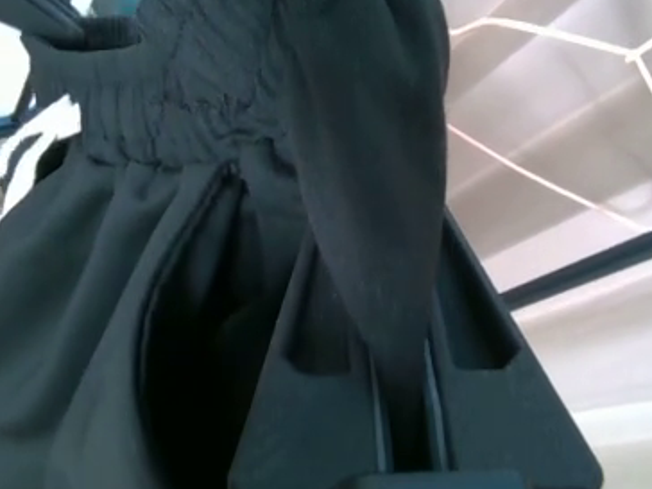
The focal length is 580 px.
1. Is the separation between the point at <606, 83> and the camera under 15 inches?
Nope.
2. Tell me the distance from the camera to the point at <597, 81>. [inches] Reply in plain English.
The depth is 26.0 inches.
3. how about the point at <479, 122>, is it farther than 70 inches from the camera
Nope.
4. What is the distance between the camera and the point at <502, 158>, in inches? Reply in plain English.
Around 31.9 inches.
